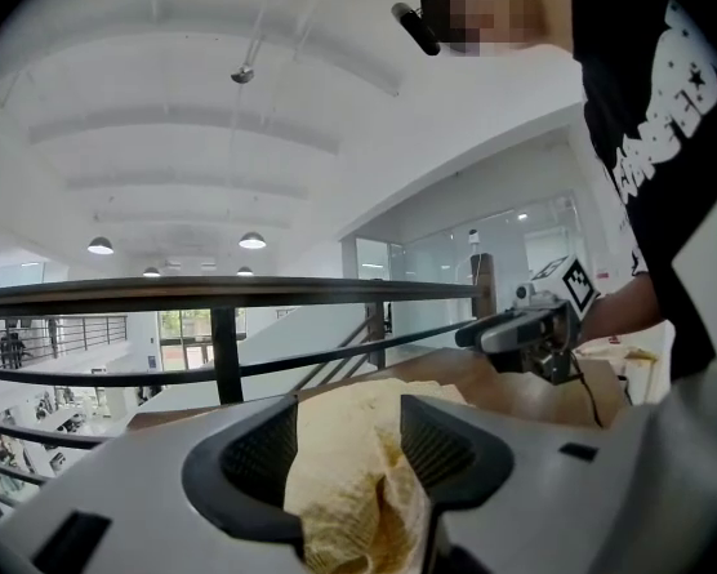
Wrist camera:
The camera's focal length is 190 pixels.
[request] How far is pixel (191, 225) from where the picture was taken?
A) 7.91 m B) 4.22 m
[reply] B
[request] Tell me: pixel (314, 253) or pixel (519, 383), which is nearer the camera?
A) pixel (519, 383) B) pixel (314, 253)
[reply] A
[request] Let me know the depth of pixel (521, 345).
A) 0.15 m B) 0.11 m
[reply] A
